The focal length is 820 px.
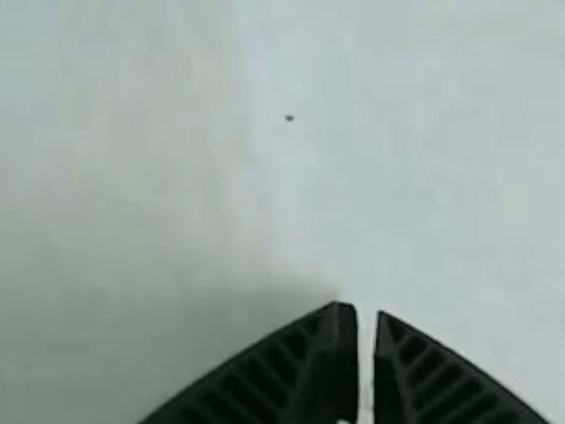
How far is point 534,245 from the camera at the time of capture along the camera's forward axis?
0.13 meters

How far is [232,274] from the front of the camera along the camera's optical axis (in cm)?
12.7

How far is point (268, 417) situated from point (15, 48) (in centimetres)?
6.3

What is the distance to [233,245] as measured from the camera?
0.417 ft

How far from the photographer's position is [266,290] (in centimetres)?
12.8

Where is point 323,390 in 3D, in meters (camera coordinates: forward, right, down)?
(0.113, 0.006, 0.024)

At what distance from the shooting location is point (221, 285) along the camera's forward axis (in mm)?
127

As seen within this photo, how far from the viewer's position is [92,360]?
12.6 centimetres

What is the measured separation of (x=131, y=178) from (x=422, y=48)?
0.05 metres

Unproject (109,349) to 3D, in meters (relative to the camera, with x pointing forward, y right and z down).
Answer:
(0.126, -0.025, 0.020)

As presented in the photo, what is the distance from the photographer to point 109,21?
0.409 ft

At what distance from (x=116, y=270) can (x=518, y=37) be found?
72mm

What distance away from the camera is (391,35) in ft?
0.42

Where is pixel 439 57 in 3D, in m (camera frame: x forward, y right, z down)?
(0.129, 0.025, -0.025)

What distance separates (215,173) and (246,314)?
22 mm

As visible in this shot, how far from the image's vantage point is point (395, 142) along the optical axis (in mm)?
129

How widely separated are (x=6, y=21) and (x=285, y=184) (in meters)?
0.04

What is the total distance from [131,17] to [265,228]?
0.04m
